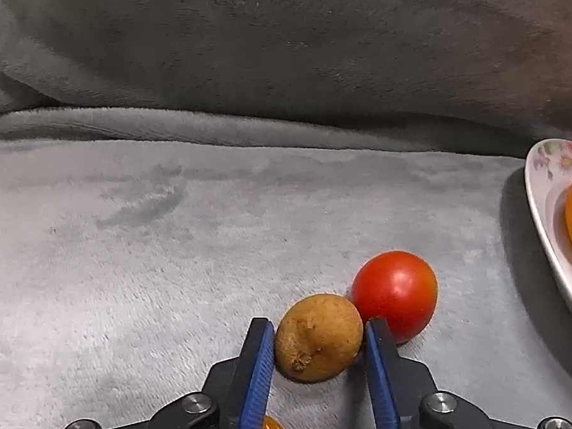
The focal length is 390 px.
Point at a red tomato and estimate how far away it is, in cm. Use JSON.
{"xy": [395, 287], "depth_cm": 12.5}
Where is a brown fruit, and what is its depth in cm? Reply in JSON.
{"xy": [318, 338], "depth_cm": 11.1}
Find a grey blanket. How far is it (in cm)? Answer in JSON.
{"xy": [11, 284], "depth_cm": 11.0}
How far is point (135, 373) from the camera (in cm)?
10.8
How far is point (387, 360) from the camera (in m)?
0.096
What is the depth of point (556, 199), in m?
0.202
